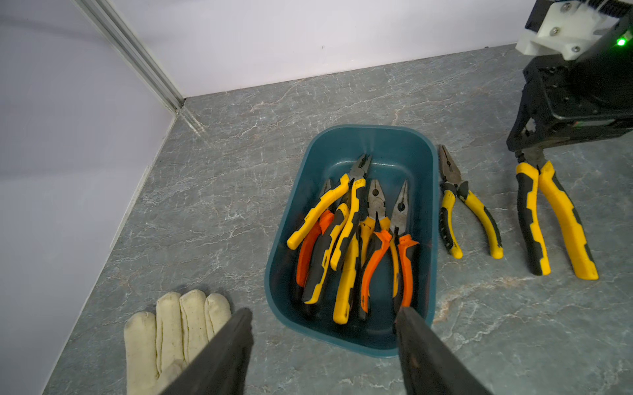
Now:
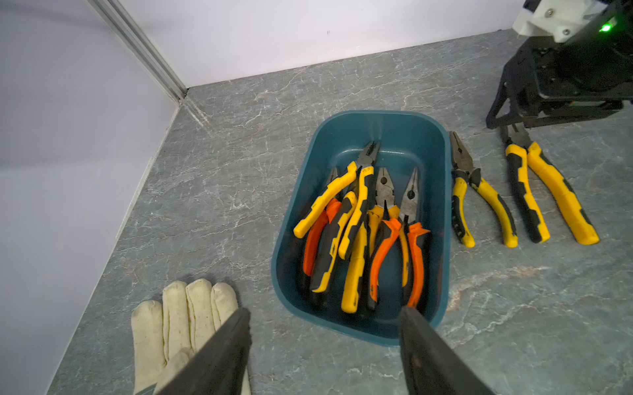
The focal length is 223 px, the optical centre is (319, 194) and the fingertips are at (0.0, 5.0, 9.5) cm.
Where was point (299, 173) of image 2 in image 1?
[294, 184]
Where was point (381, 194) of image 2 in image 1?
[373, 206]
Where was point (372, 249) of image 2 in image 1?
[363, 260]
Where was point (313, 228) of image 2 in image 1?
[306, 239]
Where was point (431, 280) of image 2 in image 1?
[420, 291]
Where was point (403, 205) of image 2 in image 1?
[393, 217]
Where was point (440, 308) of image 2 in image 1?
[427, 319]
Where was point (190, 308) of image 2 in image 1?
[183, 319]
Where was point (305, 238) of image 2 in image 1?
[298, 250]
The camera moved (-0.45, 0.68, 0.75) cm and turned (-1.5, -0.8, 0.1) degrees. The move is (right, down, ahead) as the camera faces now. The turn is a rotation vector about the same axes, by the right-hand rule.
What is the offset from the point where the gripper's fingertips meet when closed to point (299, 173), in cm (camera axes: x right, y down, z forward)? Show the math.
In image 1: (294, 184)
Lens distortion: small
Corrected for the turn = (294, 184) rotated by (1.5, 0.8, -0.1) degrees = (297, 178)
Shift in y = 178 - 173 = 5 px, too small to triangulate
Depth by eye: about 27.7 cm
Right of the camera = (x - centre x) * depth / focal length = (299 - 319) * 27.7 / 223 = -2.5 cm
Down from the camera = (y - centre y) * depth / focal length = (173 - 194) * 27.7 / 223 = -2.6 cm
From the fingertips = (right, down, depth) - fingertips = (-2.5, -2.6, 27.7) - (0.0, 5.0, 9.5) = (-2.5, -7.6, 18.2) cm
Would closing now pinch that exact spot? no
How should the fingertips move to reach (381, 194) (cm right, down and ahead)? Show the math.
In image 1: (373, 206)
Lens distortion: small
Corrected for the turn = (373, 206) rotated by (1.5, 0.8, -0.1) degrees = (376, 200)
Shift in y = 200 - 194 = 6 px, too small to triangulate
Depth by eye: about 28.6 cm
Right of the camera = (x - centre x) * depth / focal length = (381 - 319) * 28.6 / 223 = 8.0 cm
Down from the camera = (y - centre y) * depth / focal length = (194 - 194) * 28.6 / 223 = 0.0 cm
From the fingertips = (right, down, depth) - fingertips = (8.0, 0.0, 28.6) - (0.0, 5.0, 9.5) = (8.0, -5.0, 19.1) cm
Would closing now pinch that exact spot? no
